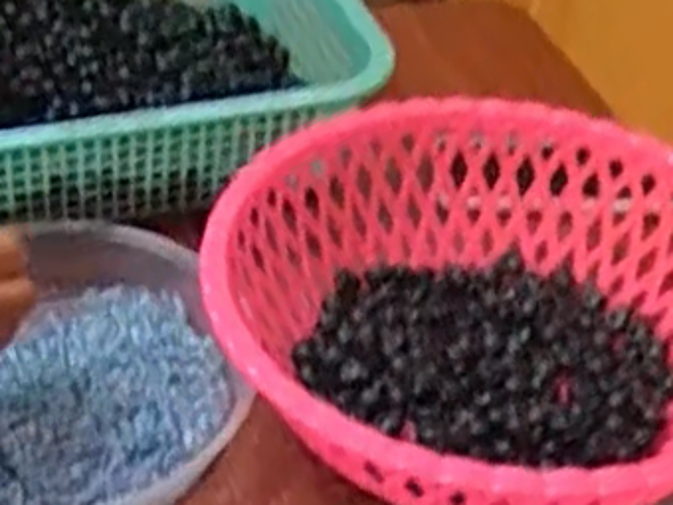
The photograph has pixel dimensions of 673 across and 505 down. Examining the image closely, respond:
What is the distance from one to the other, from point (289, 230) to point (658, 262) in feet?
0.711

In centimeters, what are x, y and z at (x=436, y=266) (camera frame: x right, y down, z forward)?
(6.1, 0.8, 83.6)

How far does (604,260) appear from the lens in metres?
0.821

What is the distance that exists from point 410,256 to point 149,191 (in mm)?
172

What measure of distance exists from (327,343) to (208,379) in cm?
7.0

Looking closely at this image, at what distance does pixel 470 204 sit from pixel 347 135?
0.314ft

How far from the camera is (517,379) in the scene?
759mm

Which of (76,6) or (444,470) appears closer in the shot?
(444,470)

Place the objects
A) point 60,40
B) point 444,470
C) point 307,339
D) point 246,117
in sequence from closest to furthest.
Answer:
point 444,470 < point 307,339 < point 246,117 < point 60,40

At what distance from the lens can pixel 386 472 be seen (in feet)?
2.030

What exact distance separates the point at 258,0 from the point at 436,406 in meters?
0.477

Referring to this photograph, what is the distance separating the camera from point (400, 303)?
2.610 feet

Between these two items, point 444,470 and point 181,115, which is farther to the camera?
point 181,115

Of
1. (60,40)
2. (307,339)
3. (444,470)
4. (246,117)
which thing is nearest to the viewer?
(444,470)

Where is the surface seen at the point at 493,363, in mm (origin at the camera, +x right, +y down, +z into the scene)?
(87, 61, 758)

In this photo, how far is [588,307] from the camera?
2.659 ft

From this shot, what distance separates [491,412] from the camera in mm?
736

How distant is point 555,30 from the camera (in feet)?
3.941

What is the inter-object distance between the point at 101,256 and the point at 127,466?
0.555 ft

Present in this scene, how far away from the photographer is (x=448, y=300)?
792 mm

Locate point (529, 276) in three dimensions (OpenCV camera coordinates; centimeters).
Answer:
(11.8, 1.4, 83.4)

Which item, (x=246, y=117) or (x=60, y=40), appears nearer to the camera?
(x=246, y=117)

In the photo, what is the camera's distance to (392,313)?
79.0 centimetres
